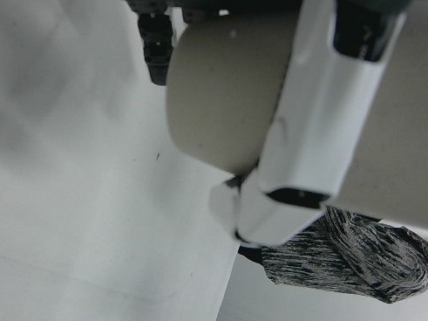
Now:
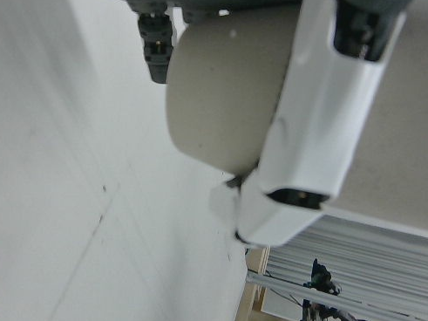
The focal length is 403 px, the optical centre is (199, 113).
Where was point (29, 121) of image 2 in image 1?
out of view
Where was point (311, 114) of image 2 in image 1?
moved
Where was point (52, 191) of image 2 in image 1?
out of view
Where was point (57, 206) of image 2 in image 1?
out of view
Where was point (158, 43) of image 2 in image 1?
moved
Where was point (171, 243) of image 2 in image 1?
hidden
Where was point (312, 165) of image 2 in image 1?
moved
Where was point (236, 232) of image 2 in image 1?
on the gripper
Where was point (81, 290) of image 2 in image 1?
out of view
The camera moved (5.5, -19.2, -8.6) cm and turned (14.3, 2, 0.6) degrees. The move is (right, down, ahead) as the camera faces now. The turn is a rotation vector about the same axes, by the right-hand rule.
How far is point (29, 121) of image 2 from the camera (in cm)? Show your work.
Same point in image 1: out of view, so can't triangulate
Depth ≈ 25.9 cm
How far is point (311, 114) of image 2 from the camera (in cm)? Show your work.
Same point in image 1: it moved, so can't triangulate
Depth ≈ 7.8 cm
